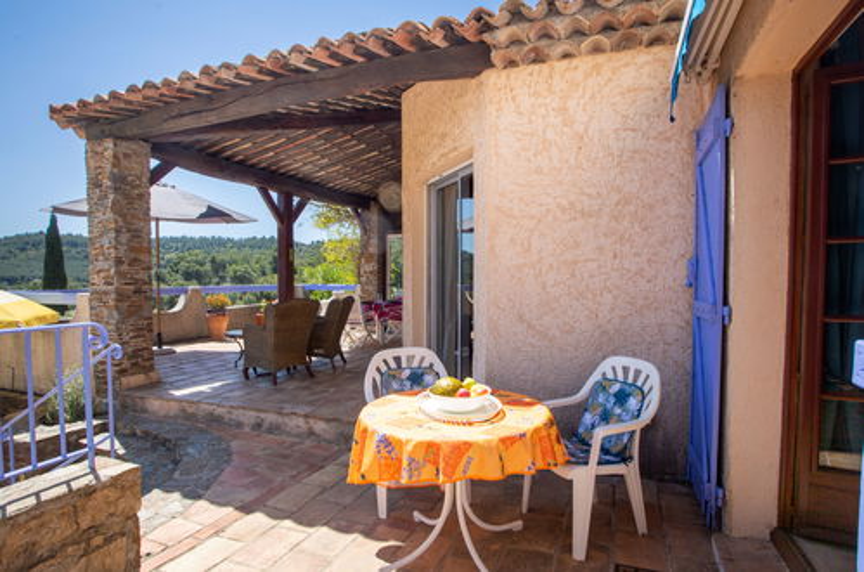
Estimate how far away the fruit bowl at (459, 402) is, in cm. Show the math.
Endpoints: (421, 400), (489, 403)
Physical size ~ 30.1 cm
Size in pixels = sqrt((489 - 421)**2 + (403 - 400)**2) = 68 px
Focal length ~ 470 px
Depth = focal length * physical size / size in pixels = 470 * 30.1 / 68 = 208.0 cm
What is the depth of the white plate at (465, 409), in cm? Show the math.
Endpoints: (419, 407), (502, 408)
Physical size ~ 36.9 cm
Size in pixels = sqrt((502 - 419)**2 + (408 - 407)**2) = 83 px
Depth = focal length * physical size / size in pixels = 470 * 36.9 / 83 = 209.0 cm
